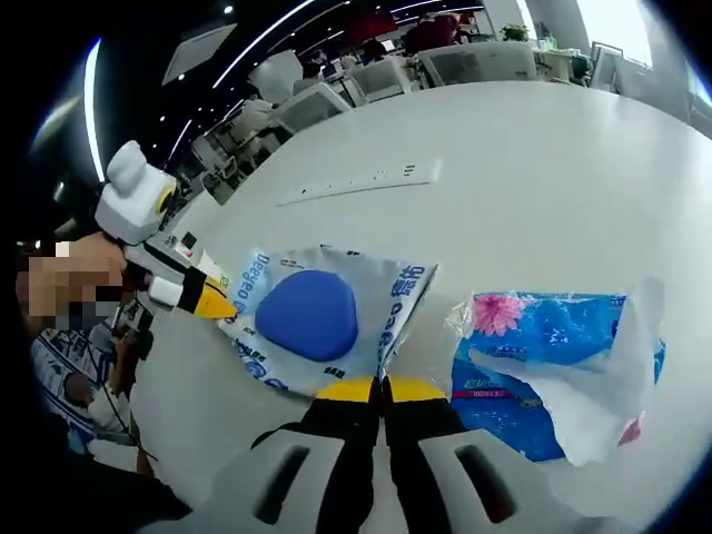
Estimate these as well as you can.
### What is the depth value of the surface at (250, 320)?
It's 218 millimetres away.

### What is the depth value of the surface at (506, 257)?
It's 172 millimetres away.

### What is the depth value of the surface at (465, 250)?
It's 192 millimetres away.

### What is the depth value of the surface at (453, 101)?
It's 439 millimetres away.

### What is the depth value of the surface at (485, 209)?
It's 209 millimetres away.

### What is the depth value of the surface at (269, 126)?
It's 2741 millimetres away.

